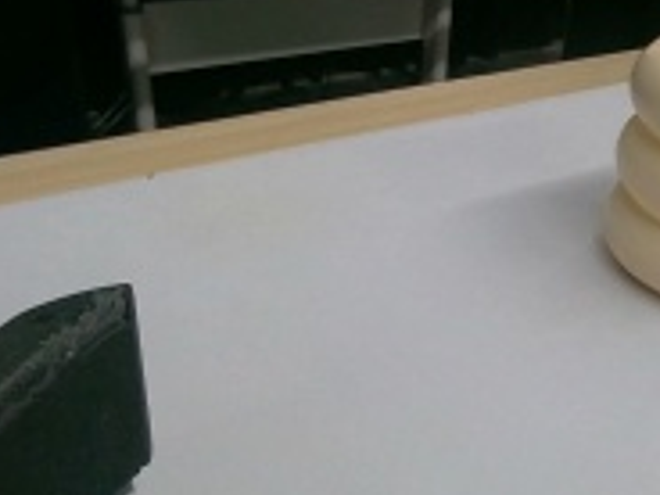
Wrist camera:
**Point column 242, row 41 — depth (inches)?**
~69.4 in

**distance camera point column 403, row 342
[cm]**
~29.9 cm

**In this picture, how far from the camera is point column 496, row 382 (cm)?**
~28.0 cm

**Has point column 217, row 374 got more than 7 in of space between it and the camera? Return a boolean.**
true

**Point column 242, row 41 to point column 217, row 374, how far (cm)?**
~156.5 cm

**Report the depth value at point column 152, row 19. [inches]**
~65.3 in

